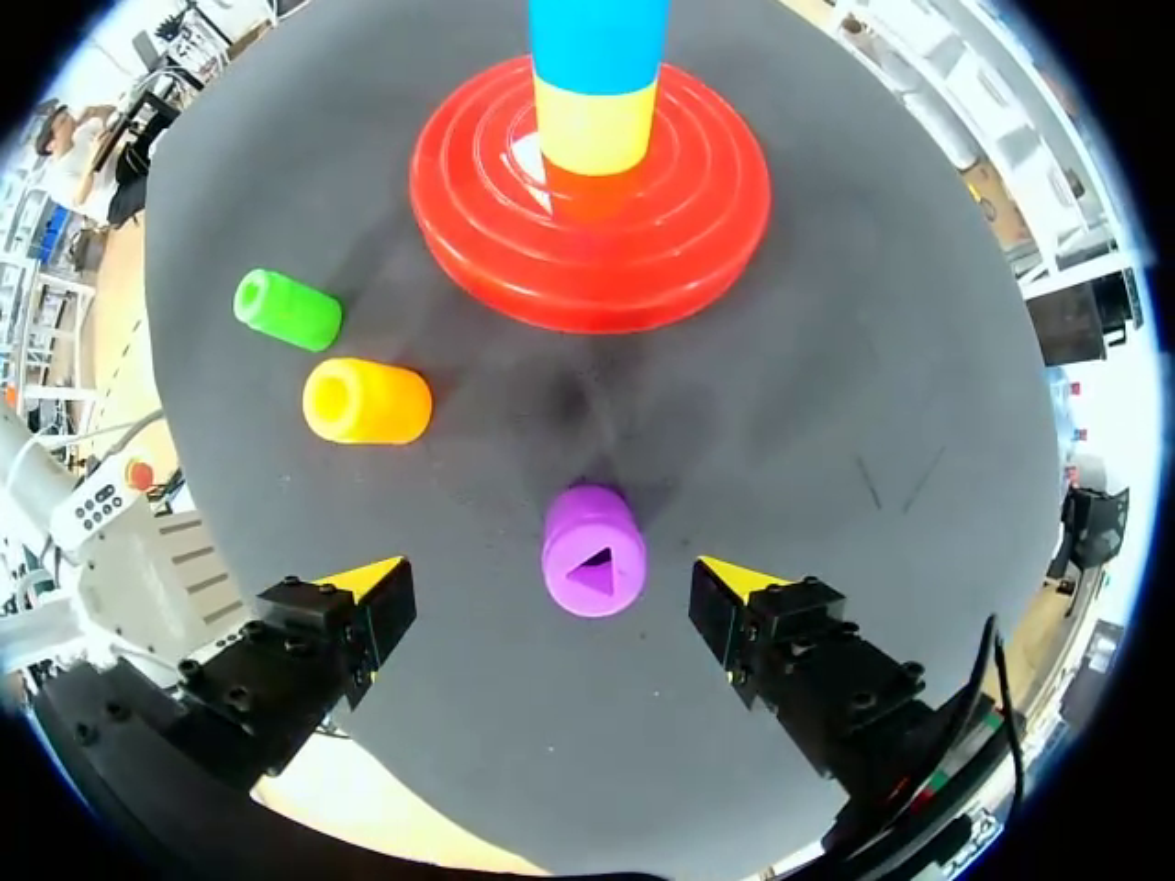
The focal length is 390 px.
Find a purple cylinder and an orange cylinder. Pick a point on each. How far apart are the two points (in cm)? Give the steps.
Purple cylinder: at (595, 549), depth: about 10.3 cm
Orange cylinder: at (369, 401), depth: about 11.4 cm
Gap in the image plane: about 8.3 cm
Depth gap = 11.4 - 10.3 = 1.1 cm
Distance = sqrt(gap in the image plane^2 + depth gap^2) = sqrt(8.3^2 + 1.1^2) = 8.4 cm
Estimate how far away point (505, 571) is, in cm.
15.8
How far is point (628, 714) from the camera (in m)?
0.15
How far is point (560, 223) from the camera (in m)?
0.14
